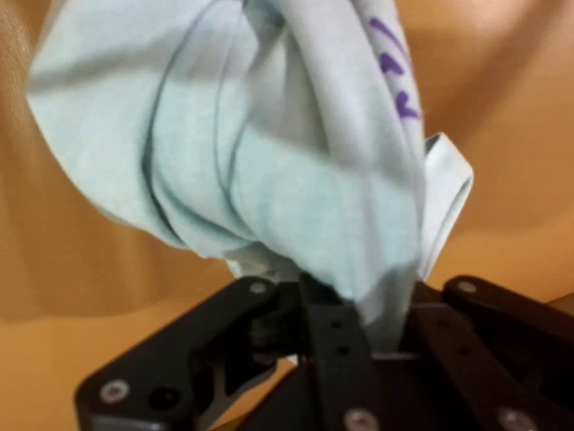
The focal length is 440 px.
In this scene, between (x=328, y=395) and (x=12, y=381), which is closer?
(x=328, y=395)

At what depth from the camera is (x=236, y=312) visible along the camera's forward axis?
0.358ft

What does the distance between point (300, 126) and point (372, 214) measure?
0.099 feet

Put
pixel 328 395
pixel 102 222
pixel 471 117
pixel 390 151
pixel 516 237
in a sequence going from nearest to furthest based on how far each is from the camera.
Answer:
pixel 328 395, pixel 390 151, pixel 102 222, pixel 471 117, pixel 516 237

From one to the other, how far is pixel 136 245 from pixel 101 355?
10.1 cm

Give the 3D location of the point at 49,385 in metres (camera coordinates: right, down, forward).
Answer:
(-0.183, 0.131, 0.327)

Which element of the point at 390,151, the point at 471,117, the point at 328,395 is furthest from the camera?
the point at 471,117

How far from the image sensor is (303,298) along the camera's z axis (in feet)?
0.385

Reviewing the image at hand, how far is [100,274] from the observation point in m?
0.301

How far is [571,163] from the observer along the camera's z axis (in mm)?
467

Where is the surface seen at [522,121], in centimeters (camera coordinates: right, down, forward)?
(21.0, -8.4, 41.0)

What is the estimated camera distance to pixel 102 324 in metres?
0.319

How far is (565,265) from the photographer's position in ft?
1.870

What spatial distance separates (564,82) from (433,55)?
148mm

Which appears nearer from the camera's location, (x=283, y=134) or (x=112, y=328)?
(x=283, y=134)

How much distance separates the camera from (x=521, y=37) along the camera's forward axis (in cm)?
36.6

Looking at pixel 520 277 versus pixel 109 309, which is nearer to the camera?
pixel 109 309

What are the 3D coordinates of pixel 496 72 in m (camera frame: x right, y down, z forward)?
(0.170, -0.117, 0.373)

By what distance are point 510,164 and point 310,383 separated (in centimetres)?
41.0

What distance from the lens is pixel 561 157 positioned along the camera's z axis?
0.455 m

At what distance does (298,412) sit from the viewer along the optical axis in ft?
0.269
